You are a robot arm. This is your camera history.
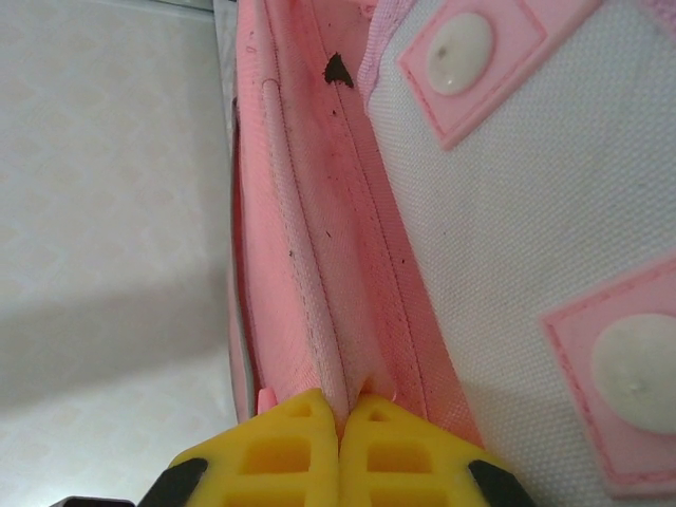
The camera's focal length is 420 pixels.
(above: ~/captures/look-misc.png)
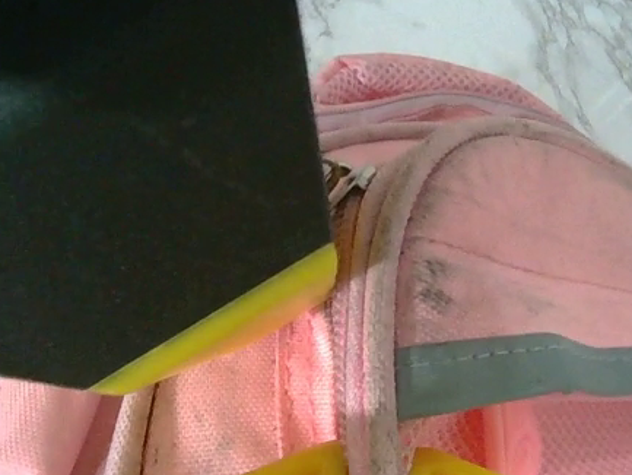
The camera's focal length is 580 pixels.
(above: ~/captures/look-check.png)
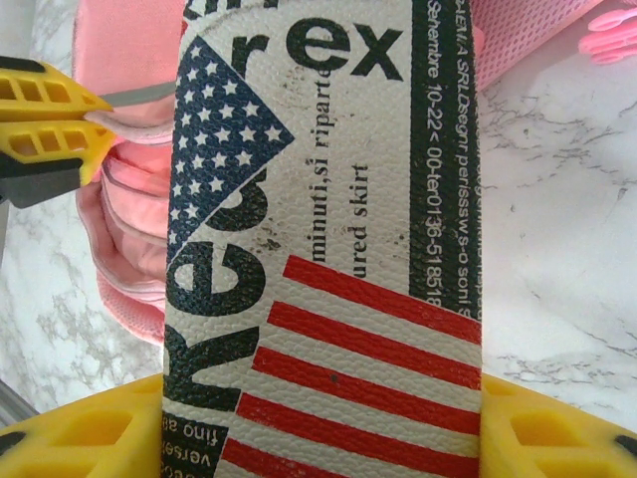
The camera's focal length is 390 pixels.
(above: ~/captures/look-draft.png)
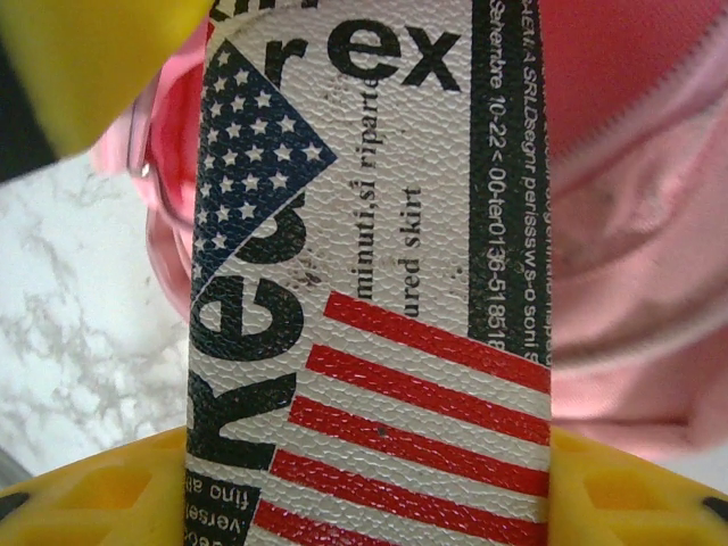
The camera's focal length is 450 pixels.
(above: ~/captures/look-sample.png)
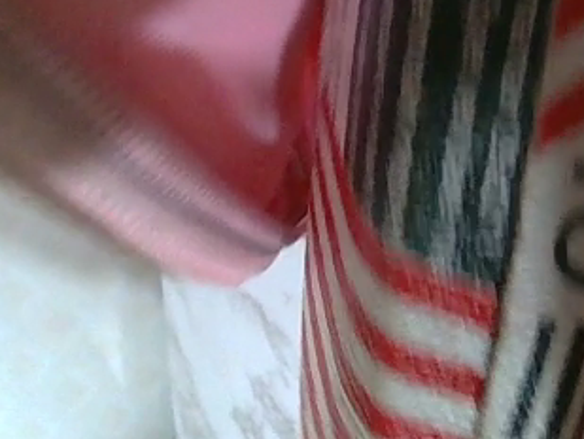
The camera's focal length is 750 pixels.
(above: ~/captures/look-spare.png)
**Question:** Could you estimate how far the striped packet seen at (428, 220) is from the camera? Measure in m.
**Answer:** around 0.068 m

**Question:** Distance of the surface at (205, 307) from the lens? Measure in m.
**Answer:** around 0.568 m

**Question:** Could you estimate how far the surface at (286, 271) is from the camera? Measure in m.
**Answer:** around 0.422 m

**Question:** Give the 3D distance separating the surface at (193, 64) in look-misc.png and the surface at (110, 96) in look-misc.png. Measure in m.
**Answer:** around 0.126 m

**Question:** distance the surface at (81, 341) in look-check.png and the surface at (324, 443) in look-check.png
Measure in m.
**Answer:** around 0.041 m

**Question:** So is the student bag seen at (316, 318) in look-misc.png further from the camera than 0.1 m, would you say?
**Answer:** no

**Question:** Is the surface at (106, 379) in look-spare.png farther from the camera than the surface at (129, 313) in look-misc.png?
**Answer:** yes

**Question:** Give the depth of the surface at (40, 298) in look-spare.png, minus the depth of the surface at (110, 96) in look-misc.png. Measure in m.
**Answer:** 0.160 m

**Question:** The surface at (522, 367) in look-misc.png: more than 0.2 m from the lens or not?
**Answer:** no

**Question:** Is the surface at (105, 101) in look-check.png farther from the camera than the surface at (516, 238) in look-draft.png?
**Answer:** no

